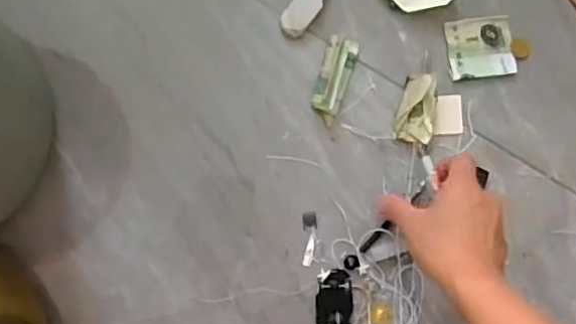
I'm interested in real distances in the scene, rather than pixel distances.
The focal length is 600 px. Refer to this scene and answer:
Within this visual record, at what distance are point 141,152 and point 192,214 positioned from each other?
68 millimetres

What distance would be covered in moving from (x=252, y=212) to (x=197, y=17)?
17.7cm

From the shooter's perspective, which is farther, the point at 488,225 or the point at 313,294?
the point at 313,294

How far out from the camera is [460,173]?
0.471 meters

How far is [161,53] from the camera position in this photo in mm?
519

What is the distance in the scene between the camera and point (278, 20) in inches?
21.05

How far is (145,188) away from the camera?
0.508 m

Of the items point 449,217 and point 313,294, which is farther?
point 313,294

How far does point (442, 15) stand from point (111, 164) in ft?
1.054

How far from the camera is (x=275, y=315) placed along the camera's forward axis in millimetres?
514

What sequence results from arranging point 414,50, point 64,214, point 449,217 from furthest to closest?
1. point 414,50
2. point 64,214
3. point 449,217

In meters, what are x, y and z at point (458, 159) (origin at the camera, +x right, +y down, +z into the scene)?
(0.139, -0.002, 0.489)

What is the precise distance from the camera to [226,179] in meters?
0.518

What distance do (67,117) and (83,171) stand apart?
0.154 feet

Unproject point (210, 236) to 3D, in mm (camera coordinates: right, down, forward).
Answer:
(-65, 64, 514)

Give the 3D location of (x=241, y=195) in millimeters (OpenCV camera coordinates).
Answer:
(-40, 29, 519)

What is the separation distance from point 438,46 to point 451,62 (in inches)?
0.75

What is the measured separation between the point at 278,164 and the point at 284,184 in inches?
0.72

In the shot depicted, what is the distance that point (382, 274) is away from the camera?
0.526 meters

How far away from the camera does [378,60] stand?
21.33 inches

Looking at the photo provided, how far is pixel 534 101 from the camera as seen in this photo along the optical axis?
566 mm

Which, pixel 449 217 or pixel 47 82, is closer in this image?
pixel 449 217

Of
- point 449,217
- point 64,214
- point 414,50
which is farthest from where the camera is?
point 414,50
